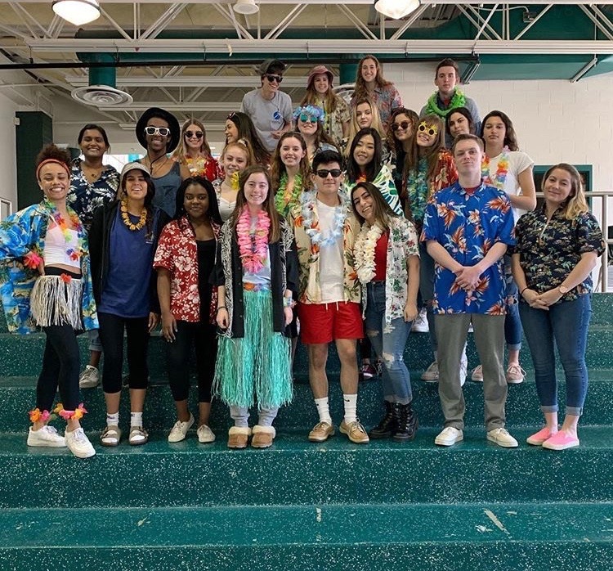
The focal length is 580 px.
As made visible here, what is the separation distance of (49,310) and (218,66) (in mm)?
7538

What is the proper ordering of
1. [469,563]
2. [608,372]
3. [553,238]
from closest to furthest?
[469,563]
[553,238]
[608,372]

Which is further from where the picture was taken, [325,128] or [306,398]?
[325,128]

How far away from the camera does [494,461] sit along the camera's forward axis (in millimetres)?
2740

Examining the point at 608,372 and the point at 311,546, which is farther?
the point at 608,372

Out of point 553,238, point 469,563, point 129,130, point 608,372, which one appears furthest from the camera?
point 129,130

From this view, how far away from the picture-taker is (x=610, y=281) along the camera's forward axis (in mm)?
6914

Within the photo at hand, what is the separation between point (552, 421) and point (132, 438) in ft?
6.82

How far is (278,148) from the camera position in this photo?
336cm

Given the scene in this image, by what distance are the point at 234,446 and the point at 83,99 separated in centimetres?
686

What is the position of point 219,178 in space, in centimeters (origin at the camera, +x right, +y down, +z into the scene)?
(-54, -67, 365)

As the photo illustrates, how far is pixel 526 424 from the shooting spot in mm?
3172

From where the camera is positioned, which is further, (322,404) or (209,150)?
(209,150)

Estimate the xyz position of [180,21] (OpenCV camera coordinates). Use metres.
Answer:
(-1.76, -3.68, 8.15)

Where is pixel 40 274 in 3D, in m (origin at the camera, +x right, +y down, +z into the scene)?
(-1.31, -0.05, 2.88)

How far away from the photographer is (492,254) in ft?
9.26

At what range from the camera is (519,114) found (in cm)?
850

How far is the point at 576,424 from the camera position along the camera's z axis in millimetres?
2902

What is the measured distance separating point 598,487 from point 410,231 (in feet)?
4.91

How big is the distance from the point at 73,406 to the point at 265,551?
1.22 metres

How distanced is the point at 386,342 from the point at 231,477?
98 cm

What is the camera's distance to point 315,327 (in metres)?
2.99

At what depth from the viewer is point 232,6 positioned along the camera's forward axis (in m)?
6.21
